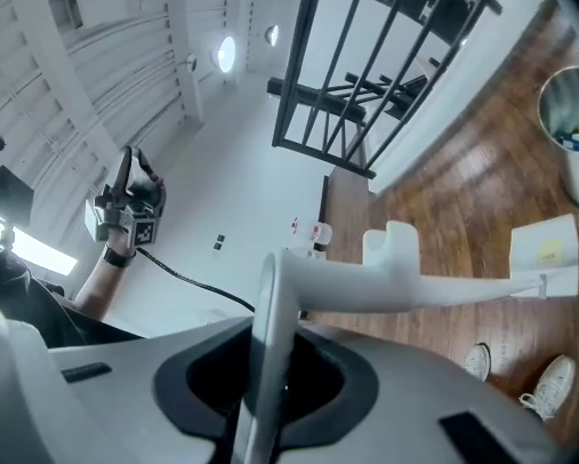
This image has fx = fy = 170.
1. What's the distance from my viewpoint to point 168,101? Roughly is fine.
Roughly 2.01 meters from the viewpoint.
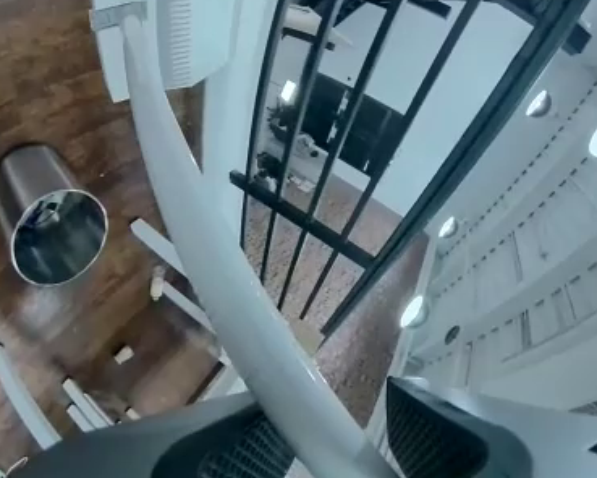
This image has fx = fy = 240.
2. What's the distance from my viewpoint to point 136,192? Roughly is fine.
Roughly 0.92 meters from the viewpoint.
